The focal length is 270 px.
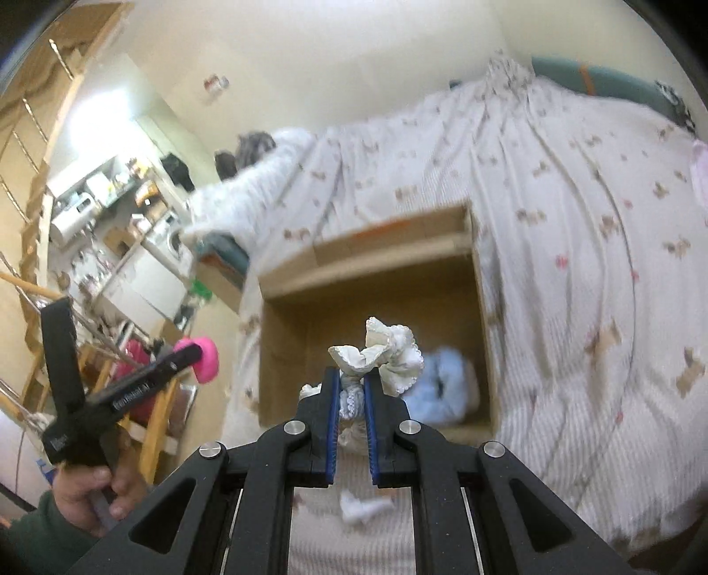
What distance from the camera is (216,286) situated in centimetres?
105.3

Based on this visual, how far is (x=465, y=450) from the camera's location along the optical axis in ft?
0.221

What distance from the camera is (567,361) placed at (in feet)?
0.831

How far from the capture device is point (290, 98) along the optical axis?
1.296 meters

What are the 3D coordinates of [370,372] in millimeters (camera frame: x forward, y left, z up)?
(113, -8, -28)

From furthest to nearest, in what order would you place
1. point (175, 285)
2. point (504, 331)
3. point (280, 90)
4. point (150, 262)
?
point (175, 285)
point (150, 262)
point (280, 90)
point (504, 331)

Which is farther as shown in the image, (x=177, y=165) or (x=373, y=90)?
(x=177, y=165)

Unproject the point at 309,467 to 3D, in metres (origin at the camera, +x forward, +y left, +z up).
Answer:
(0.064, 0.012, -0.044)

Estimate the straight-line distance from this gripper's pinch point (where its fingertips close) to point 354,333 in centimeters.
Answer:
27.8

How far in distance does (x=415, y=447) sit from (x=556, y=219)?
49.1cm

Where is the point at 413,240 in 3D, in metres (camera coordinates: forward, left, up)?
(0.445, -0.104, 0.112)

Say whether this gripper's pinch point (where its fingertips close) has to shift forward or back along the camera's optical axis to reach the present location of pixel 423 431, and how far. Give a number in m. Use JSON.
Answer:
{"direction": "back", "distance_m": 0.056}

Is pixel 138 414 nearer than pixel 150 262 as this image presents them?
Yes

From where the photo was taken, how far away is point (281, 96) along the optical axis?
1.282m

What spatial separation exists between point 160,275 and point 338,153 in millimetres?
2408

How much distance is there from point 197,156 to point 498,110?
3.554 m

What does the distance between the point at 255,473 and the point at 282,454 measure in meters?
0.011

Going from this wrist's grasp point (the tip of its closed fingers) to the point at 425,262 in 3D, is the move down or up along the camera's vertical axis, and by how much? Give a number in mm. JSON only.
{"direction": "up", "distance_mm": 83}

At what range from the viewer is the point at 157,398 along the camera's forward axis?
4.334 ft

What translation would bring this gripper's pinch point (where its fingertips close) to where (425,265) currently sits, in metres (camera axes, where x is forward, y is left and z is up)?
(0.157, -0.079, 0.081)

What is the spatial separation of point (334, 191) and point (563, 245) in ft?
2.386

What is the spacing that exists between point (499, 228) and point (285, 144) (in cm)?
110.1

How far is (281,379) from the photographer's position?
0.376 m

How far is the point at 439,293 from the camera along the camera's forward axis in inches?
13.99

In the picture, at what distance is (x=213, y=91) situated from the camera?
3.872 ft

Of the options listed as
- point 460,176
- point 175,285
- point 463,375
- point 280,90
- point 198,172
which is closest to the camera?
point 463,375

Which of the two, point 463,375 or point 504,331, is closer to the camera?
point 463,375
